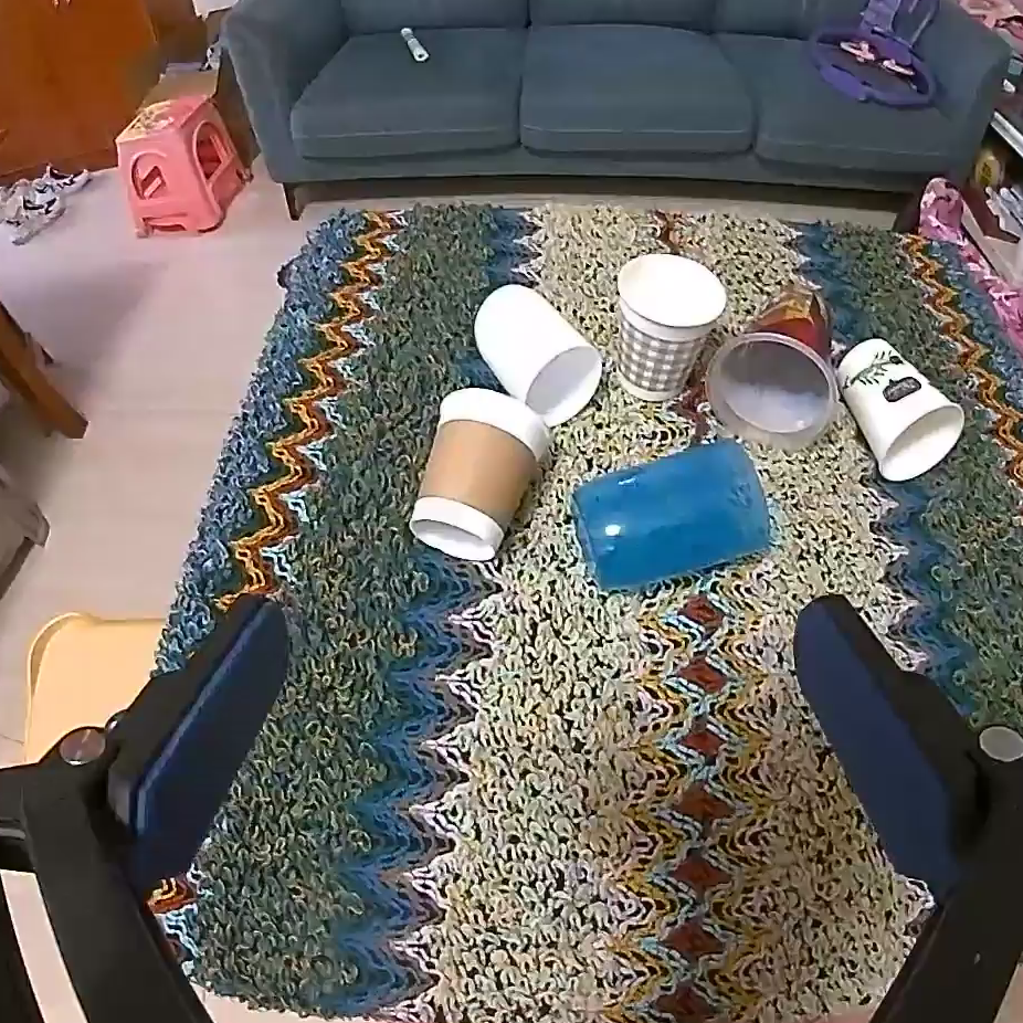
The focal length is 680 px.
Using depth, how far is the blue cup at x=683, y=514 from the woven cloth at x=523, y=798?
17 centimeters
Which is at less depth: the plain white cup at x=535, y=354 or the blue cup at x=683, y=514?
the blue cup
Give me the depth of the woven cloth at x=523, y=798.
31 centimeters
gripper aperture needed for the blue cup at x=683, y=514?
6 centimeters
